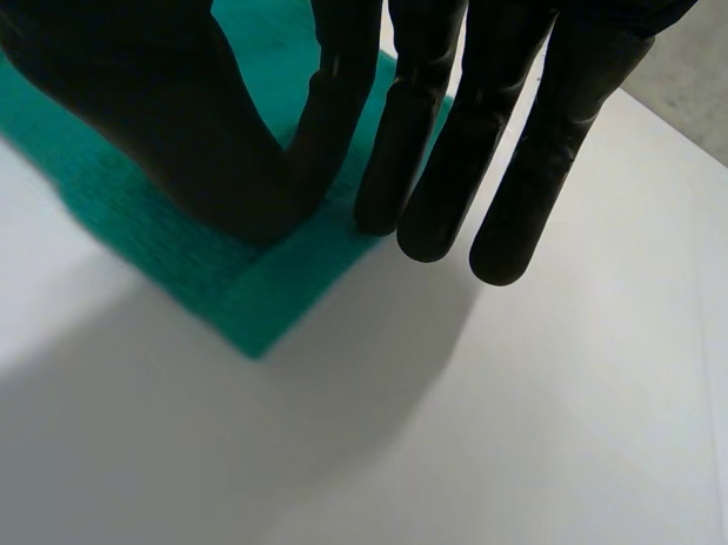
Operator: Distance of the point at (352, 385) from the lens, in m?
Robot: 0.134
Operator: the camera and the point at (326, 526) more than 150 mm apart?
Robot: no
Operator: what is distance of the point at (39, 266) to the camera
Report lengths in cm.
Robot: 11.6
